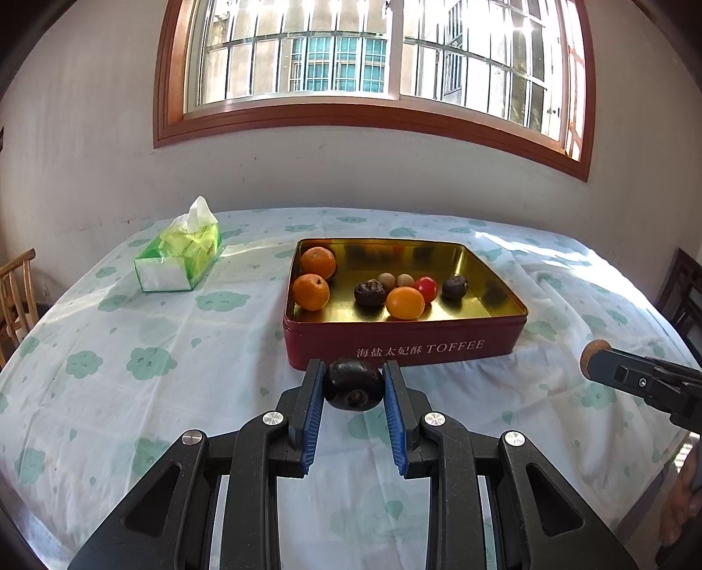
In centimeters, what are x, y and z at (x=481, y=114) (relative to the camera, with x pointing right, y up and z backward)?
(43.2, 61.1, -67.2)

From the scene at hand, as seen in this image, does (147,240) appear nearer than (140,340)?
No

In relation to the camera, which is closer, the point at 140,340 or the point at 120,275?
the point at 140,340

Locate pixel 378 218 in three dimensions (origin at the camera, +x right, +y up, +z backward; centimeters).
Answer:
(6.0, 17.9, -59.8)

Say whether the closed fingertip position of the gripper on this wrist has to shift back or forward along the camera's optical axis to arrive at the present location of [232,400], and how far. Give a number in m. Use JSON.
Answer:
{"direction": "forward", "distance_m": 0.059}

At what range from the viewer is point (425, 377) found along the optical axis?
225 millimetres

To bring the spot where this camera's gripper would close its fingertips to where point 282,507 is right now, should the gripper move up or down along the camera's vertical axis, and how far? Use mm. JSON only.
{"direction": "down", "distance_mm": 95}

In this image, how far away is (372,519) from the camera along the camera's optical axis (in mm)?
122

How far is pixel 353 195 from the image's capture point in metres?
0.741

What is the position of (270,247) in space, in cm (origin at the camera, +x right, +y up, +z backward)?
(-13.8, 8.3, -43.6)

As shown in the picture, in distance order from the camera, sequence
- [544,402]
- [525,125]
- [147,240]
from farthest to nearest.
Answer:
[525,125] > [147,240] > [544,402]

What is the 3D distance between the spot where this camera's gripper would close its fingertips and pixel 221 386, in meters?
0.135

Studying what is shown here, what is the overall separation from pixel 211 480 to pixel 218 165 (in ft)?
2.748

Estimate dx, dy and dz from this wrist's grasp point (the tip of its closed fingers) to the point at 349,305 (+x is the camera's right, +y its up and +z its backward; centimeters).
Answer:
(-0.4, 2.5, -17.8)

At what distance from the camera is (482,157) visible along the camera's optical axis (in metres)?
0.669

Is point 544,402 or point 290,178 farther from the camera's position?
point 290,178

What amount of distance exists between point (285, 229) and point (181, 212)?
50.7 centimetres

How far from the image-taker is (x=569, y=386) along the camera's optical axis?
203 mm

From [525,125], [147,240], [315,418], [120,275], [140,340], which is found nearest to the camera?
[315,418]

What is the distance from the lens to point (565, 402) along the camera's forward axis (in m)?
0.188

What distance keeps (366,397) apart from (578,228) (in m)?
1.161

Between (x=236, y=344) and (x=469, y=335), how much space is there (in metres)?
0.218

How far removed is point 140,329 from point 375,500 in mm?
297

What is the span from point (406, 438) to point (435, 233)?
0.530 metres

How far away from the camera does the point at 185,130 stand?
0.588m

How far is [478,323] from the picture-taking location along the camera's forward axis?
21.6 cm

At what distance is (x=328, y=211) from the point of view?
0.617m
